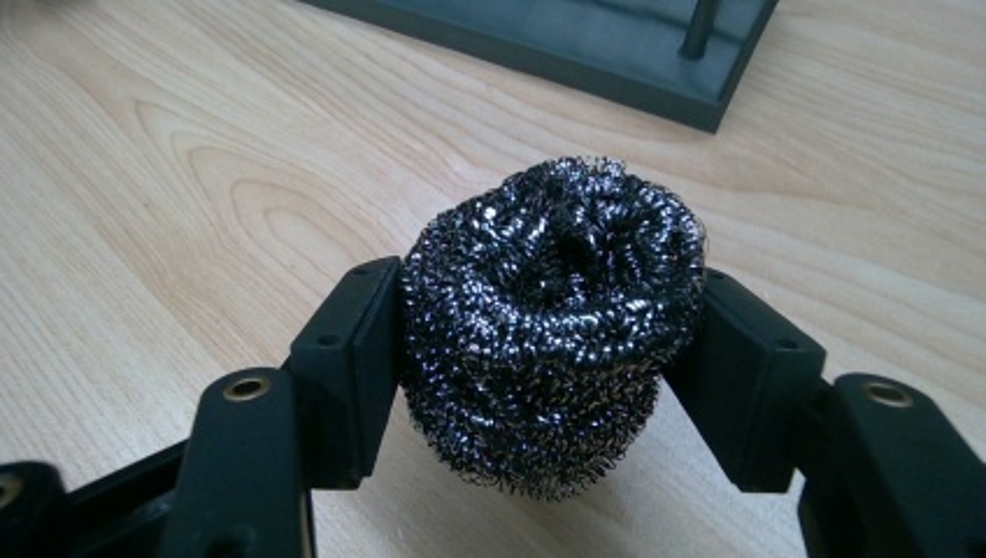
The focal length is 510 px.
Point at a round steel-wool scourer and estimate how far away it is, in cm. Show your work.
Position in the image: (552, 273)
Endpoints: (456, 471), (620, 163)
Size in pixels = sqrt((620 - 456)^2 + (471 - 163)^2) = 349 px
Actual size: about 6.1 cm
Distance from the camera = focal length * actual size / size in pixels = 510 * 6.1 / 349 = 8.9 cm
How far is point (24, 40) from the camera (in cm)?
24.7
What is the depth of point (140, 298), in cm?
16.9
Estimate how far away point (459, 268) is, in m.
0.083
